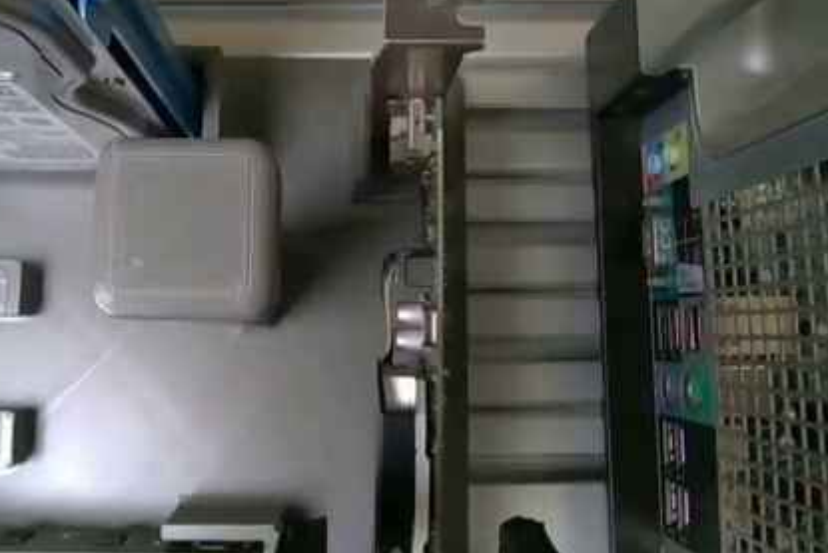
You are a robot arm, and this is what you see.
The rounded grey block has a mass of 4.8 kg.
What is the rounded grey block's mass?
4.8 kg
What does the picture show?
It shows a close view of computer hardware, with ports and a metal mesh on the right and a grey surface holding a rounded block on the left.
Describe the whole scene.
A smooth grey surface fills the left side, with a rounded grey block and a few smaller pieces on it. An upright circuit board with a metal bracket stands in the middle, next to a row of slot-like grey strips. On the right are colourful computer ports and a metal mesh.
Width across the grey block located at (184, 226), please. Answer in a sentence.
I'd say 2.9 centimeters.
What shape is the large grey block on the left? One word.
Square
